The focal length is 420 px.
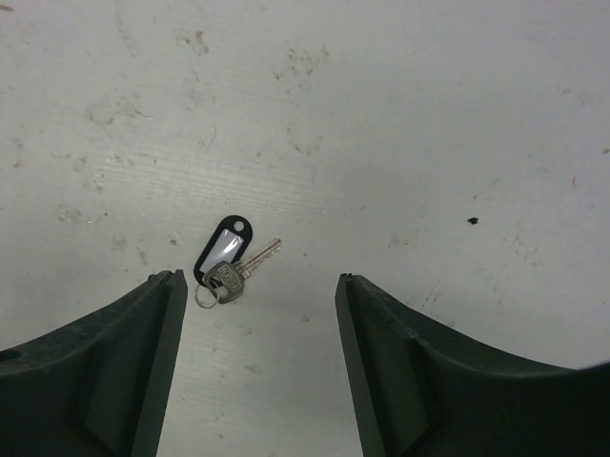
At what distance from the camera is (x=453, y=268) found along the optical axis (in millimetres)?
270

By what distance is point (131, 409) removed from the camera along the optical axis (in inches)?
3.48

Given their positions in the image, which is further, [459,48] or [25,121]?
[459,48]

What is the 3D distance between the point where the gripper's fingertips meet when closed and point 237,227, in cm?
11.2

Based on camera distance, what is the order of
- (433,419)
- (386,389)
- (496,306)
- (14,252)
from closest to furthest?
(433,419)
(386,389)
(14,252)
(496,306)

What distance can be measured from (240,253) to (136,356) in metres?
0.163

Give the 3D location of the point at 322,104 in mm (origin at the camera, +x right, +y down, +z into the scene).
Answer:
(11, -79, 265)

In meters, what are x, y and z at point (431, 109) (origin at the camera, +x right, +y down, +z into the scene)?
(0.080, -0.076, 0.273)

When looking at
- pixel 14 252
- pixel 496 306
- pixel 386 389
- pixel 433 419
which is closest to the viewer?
pixel 433 419

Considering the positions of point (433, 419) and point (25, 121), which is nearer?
point (433, 419)

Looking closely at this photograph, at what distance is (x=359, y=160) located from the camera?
26.6 cm

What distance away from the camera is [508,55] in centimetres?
28.0

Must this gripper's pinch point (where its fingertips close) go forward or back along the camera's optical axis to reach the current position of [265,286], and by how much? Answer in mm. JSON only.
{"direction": "forward", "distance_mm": 108}

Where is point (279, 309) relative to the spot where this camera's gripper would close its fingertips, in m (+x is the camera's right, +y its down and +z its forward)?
(0.001, 0.032, 0.108)

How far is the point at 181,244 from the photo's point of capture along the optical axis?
0.824 ft

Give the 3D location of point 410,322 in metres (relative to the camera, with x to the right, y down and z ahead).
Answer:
(0.024, 0.021, 0.096)

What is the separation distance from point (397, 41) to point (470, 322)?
0.185 metres

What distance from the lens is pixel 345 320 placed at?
13.9 cm

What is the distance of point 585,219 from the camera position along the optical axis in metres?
0.281

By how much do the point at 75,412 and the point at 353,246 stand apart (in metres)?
0.212

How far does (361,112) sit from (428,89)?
4.6cm

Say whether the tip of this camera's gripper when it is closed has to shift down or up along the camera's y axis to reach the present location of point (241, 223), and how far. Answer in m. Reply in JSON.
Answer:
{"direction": "up", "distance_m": 0.021}

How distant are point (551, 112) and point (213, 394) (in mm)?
281

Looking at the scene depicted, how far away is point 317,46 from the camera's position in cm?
26.6

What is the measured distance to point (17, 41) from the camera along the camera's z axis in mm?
244

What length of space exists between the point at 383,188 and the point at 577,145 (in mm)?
131

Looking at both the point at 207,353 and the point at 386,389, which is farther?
the point at 207,353
